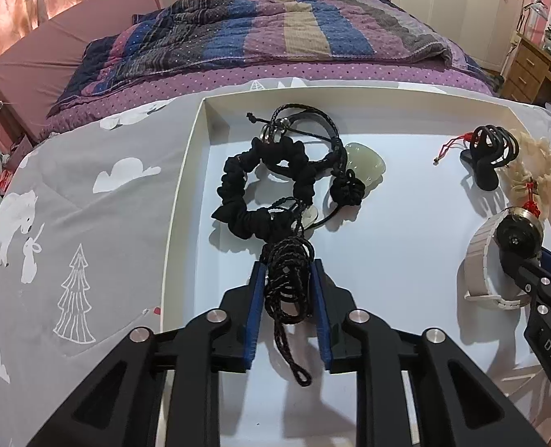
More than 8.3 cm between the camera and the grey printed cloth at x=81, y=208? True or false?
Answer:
true
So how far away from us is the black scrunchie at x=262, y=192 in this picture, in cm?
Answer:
It's 17.2 cm away.
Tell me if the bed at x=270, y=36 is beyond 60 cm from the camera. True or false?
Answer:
true
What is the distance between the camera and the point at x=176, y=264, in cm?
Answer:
Close to 12.6 cm.
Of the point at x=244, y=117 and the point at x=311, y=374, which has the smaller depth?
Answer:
The point at x=311, y=374 is the nearer one.
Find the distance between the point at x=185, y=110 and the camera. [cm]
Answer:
23.3 cm from the camera.
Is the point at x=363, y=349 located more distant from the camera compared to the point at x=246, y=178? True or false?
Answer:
false
